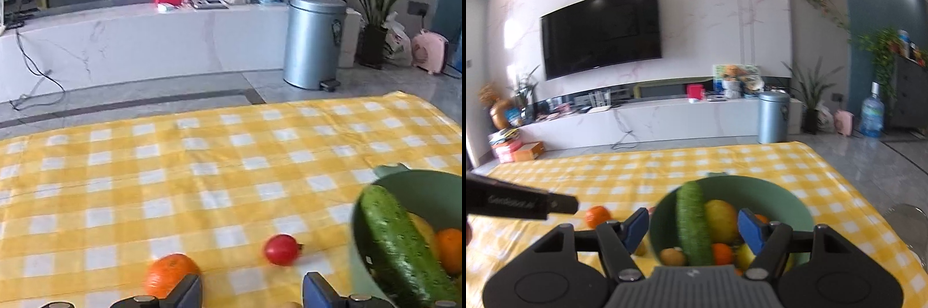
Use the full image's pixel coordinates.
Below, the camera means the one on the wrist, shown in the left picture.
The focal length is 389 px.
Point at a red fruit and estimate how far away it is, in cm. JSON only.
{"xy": [280, 249], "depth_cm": 33.9}
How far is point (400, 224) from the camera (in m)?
0.273
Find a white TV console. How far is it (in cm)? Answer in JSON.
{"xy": [125, 45], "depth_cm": 153.1}
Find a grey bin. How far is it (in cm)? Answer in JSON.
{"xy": [313, 39], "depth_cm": 153.9}
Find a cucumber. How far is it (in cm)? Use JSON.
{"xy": [400, 252], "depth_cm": 26.3}
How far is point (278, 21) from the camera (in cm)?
168.0
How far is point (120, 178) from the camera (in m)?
0.433
